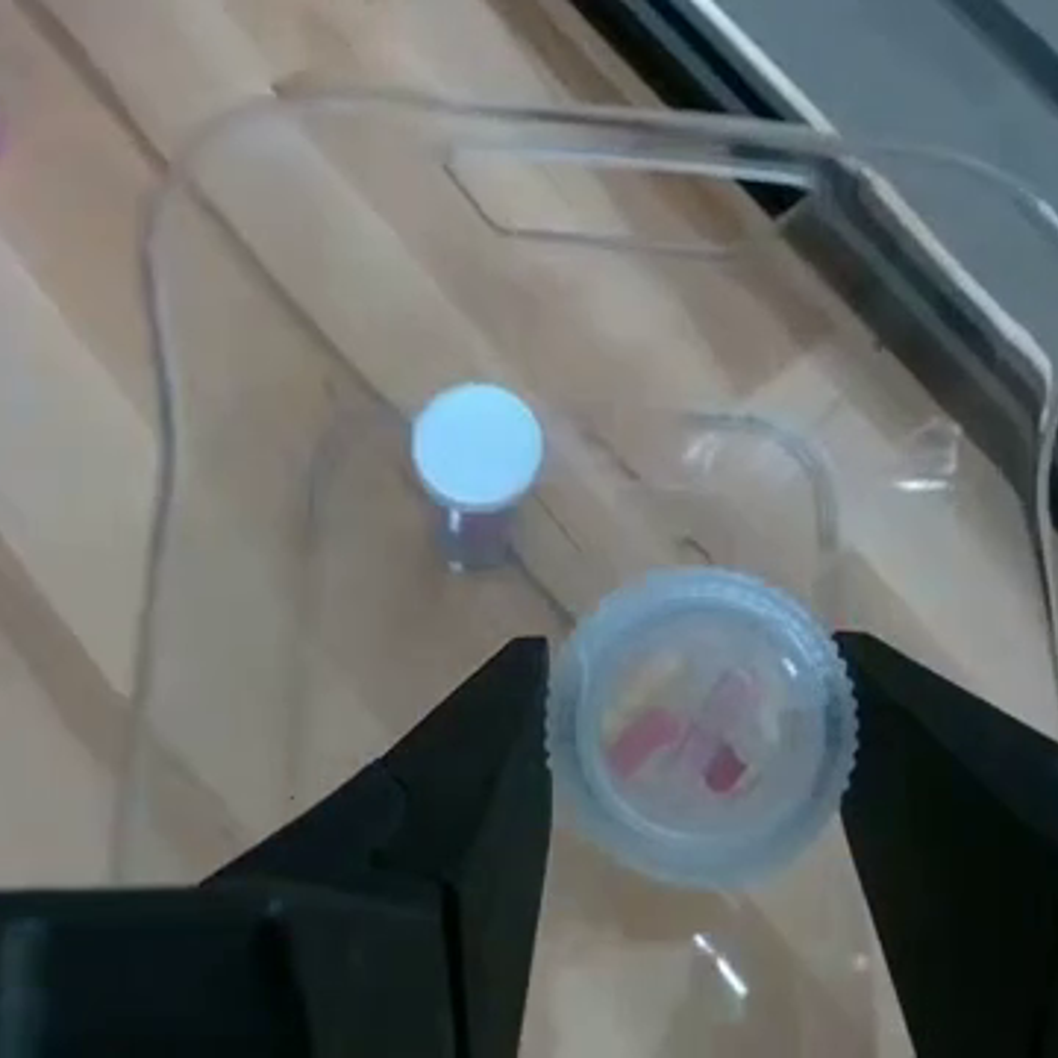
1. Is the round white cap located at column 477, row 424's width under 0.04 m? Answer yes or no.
Yes.
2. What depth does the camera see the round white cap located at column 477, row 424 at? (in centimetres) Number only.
19.1
